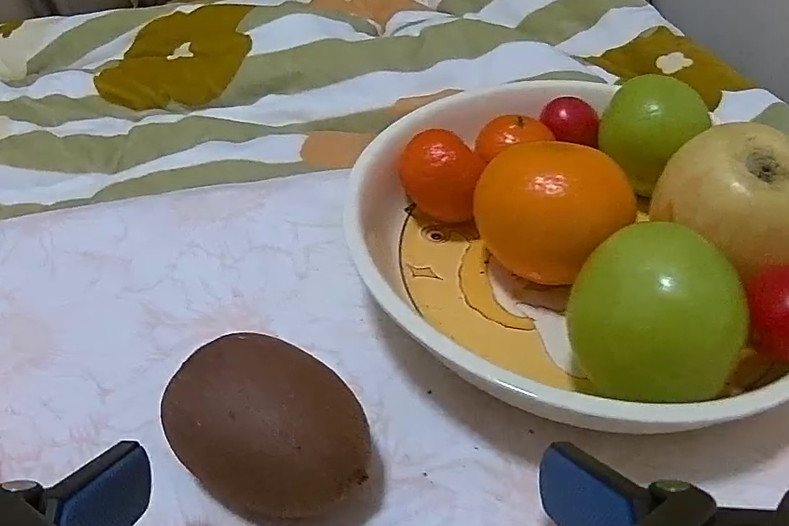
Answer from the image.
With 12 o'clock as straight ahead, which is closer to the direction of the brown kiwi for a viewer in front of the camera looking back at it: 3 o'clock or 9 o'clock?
3 o'clock

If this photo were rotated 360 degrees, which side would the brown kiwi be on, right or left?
left

